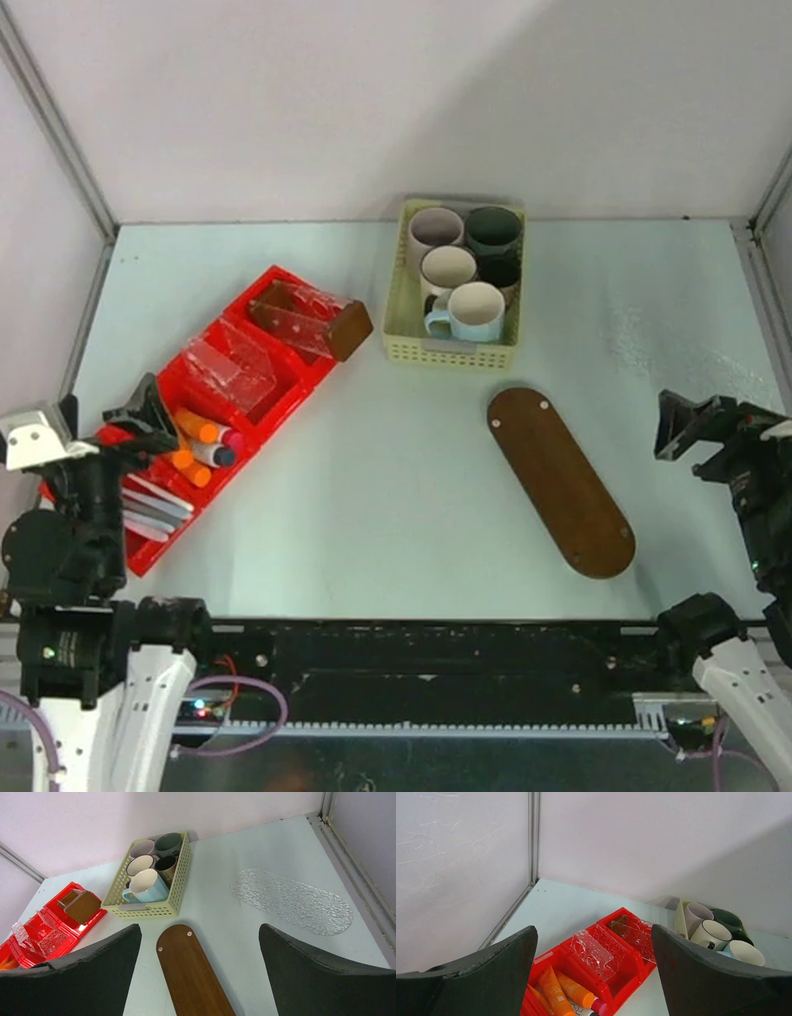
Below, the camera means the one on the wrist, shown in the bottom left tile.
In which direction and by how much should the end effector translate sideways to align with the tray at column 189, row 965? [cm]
2.2 centimeters left.
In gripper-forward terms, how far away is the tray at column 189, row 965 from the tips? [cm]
9.3 centimeters.
